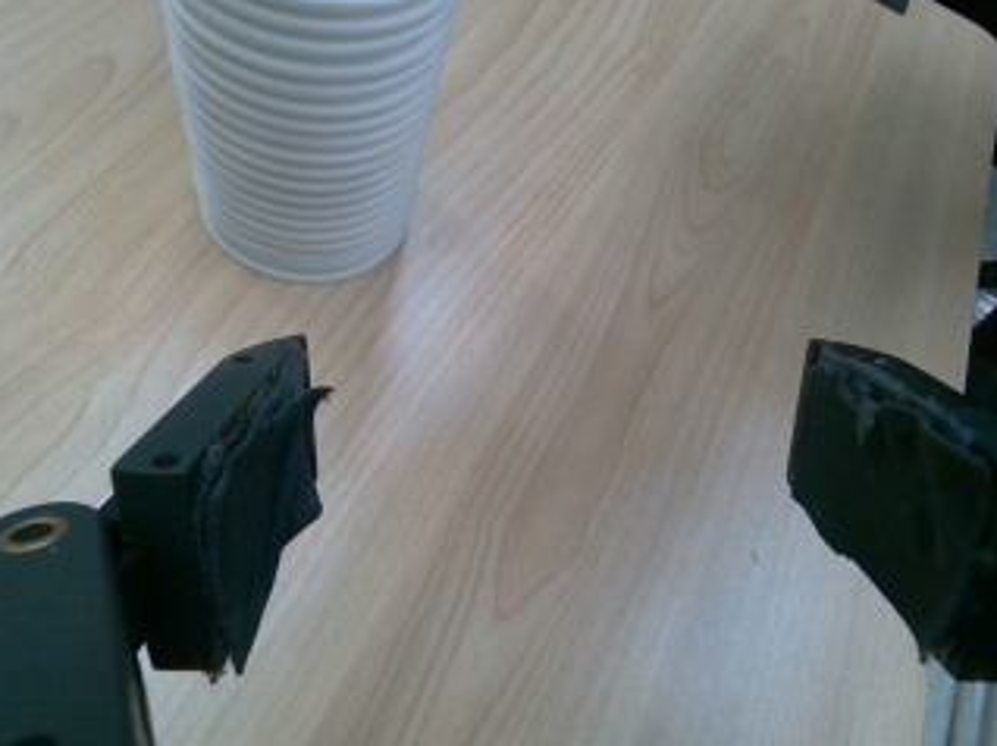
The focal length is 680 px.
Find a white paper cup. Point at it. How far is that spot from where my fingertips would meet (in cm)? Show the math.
Where the fingertips would meet: pixel (546, 382), depth ≈ 11.2 cm
White paper cup: pixel (302, 67), depth ≈ 15.6 cm
Forward = object depth - fingertip depth = 15.6 - 11.2 = 4.4 cm
Right of the fingertips ≈ -5.2 cm
Down from the fingertips ≈ -7.2 cm
Total distance = √(forward² + right² + down²) = √(4.4² + (-5.2)² + (-7.2)²) = 9.9 cm
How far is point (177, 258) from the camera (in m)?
0.218
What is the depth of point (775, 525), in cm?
22.2
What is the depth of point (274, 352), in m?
0.093
